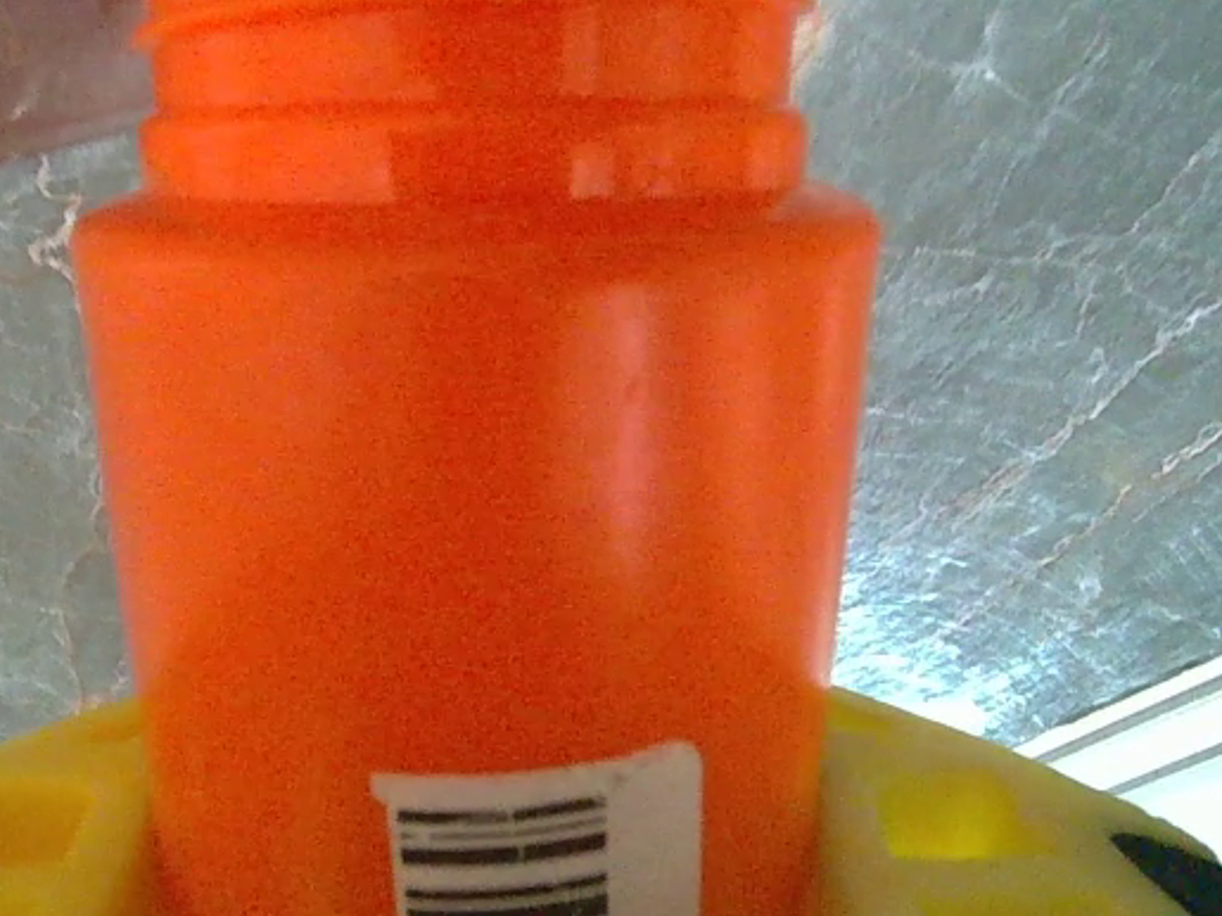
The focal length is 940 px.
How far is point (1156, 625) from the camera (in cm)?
19.7
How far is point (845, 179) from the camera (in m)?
0.13
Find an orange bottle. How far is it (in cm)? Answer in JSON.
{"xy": [478, 297], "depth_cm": 4.8}
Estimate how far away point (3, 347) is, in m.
0.15
